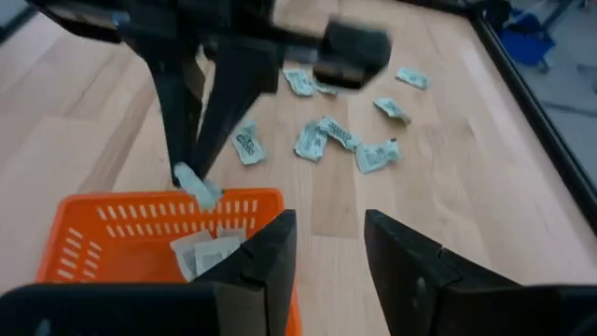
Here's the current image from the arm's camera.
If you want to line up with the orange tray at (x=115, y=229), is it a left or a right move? I'd say left.
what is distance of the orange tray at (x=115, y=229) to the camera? I'd estimate 234 mm.
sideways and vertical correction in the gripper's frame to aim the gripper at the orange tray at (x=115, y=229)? You'd move 155 mm to the left and 70 mm down.
